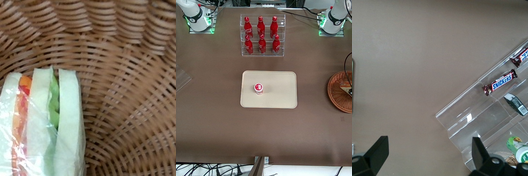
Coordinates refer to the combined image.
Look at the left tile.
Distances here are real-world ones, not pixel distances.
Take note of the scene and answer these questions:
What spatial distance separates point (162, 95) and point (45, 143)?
10.2 cm

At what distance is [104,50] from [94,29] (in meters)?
0.016

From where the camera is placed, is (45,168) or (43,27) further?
(43,27)

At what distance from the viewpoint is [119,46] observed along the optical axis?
204 mm

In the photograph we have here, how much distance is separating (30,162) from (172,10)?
0.113m

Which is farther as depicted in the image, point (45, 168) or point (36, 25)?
point (36, 25)

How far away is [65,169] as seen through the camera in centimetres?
13.8

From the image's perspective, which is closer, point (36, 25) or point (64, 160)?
point (64, 160)

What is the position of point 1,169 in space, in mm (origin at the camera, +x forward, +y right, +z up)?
(133, -44, -41)

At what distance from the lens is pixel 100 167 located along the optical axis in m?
0.217

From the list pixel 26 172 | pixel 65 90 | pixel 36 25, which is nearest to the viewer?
pixel 26 172

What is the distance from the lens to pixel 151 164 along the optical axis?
0.209 metres

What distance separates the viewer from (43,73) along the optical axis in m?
0.172

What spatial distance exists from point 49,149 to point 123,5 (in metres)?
0.096

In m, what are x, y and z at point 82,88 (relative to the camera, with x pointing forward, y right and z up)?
(0.208, -0.005, -0.001)

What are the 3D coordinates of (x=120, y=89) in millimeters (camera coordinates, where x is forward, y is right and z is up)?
(206, 23, -1)

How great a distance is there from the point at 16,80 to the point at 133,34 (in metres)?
0.085

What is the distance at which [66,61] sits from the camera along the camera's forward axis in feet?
0.677

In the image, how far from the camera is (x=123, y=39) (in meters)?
0.202

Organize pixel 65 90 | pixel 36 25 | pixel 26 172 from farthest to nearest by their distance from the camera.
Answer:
pixel 36 25 → pixel 65 90 → pixel 26 172

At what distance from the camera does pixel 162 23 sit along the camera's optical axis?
174 mm

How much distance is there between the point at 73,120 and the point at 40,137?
23 mm

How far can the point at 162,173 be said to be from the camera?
0.209 meters
